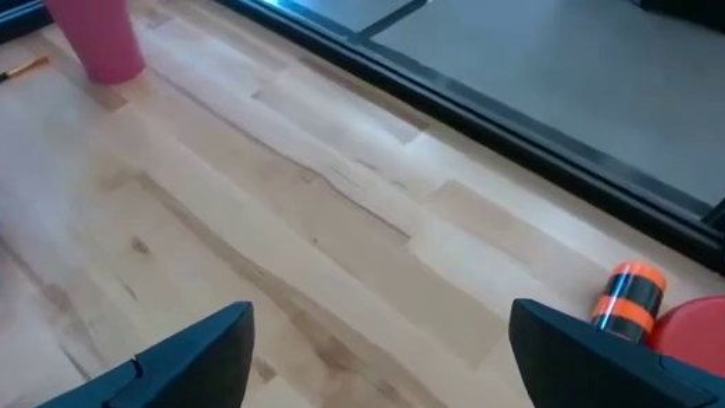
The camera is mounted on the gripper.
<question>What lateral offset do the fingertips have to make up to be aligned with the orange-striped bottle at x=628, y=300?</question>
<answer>right 16.8 cm</answer>
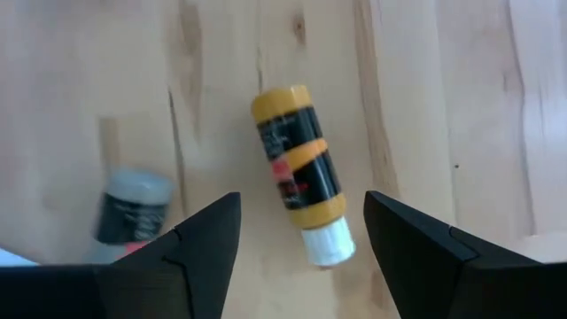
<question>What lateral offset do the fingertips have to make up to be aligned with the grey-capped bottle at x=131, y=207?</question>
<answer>left 8.6 cm</answer>
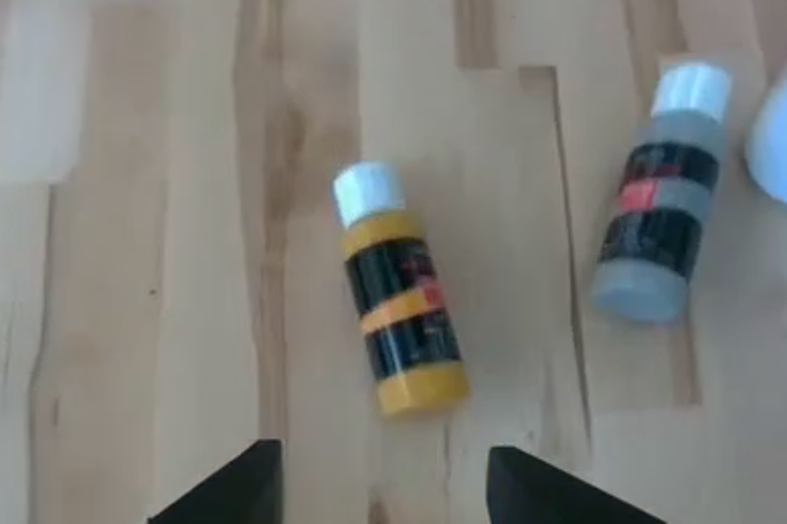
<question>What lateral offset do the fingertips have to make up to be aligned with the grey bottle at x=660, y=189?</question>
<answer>right 11.2 cm</answer>
